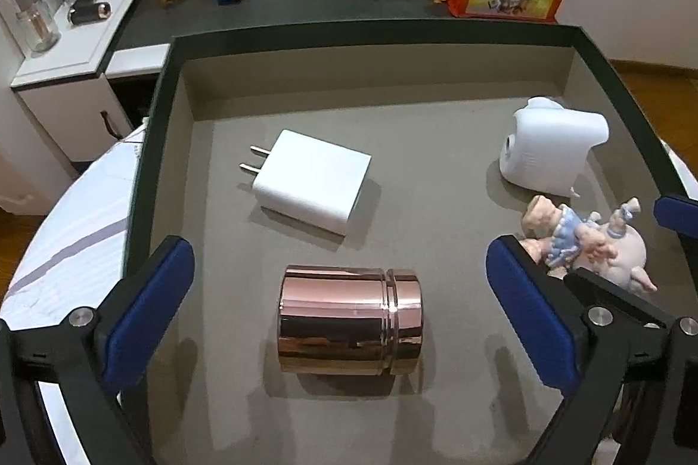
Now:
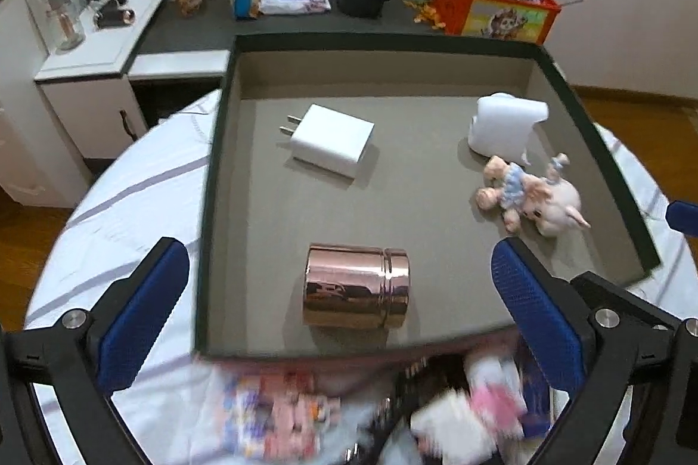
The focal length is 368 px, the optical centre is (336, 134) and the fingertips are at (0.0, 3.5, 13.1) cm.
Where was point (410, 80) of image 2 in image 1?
[418, 80]
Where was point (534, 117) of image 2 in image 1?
[590, 137]
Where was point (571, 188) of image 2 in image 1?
[639, 239]
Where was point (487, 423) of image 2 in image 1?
out of view
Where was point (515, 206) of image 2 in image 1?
[564, 263]
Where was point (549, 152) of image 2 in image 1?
[600, 178]
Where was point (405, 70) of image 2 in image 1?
[411, 66]
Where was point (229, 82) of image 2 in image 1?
[161, 112]
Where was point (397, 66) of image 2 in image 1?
[400, 62]
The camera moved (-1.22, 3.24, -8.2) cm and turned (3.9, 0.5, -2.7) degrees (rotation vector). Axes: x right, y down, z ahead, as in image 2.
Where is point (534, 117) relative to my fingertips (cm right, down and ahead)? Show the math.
In image 1: (590, 137)
Lens distortion: too large to triangulate
Depth by eye: about 24.6 cm
Right of the camera: about 14.8 cm
Down from the camera: about -1.3 cm
Offset = (right, down, depth) - fingertips = (14.8, -1.3, 24.6) - (0.0, 3.5, 13.1) = (14.8, -4.8, 11.5) cm
Is that point where the fingertips would close? no
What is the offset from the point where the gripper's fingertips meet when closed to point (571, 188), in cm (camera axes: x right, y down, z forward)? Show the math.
In image 1: (639, 239)
Lens distortion: too large to triangulate
Depth by eye: about 21.4 cm
Right of the camera: about 16.2 cm
Down from the camera: about 3.7 cm
Offset = (right, down, depth) - fingertips = (16.2, 3.7, 21.4) - (0.0, 3.5, 13.1) = (16.2, 0.2, 8.3) cm
Is that point where the fingertips would close? no
